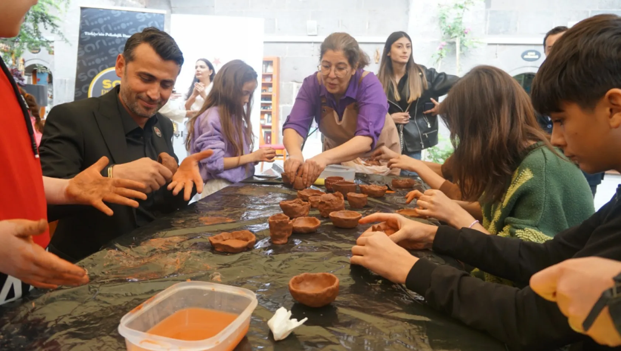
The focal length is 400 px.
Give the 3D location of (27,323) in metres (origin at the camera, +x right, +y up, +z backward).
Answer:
(-0.73, -0.38, -1.03)

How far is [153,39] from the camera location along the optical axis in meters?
2.33

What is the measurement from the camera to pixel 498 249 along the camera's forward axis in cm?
151

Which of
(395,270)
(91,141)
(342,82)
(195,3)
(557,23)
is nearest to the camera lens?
(395,270)

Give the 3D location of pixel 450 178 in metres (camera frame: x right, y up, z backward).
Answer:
(1.13, -0.03, -3.20)

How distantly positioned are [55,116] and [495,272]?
2.27 meters

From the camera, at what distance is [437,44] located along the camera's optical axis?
21.8ft

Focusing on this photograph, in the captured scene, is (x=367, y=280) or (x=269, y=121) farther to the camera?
(x=269, y=121)

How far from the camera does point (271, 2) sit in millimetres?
7281

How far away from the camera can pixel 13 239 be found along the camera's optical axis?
3.26 ft

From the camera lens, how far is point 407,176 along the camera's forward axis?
12.8 ft

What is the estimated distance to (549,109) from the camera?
4.05 feet

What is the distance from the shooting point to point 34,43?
655 centimetres

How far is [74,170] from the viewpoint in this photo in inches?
79.6

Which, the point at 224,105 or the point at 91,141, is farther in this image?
the point at 224,105

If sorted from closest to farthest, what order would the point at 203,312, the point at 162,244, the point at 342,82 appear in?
the point at 203,312, the point at 162,244, the point at 342,82

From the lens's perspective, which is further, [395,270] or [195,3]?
[195,3]

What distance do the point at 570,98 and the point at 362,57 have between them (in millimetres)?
2422

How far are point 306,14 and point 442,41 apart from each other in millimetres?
2427

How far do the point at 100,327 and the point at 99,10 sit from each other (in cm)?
561

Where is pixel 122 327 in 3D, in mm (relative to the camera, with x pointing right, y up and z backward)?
(-435, -351, -916)

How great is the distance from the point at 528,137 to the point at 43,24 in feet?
27.9

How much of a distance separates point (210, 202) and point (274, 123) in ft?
16.8
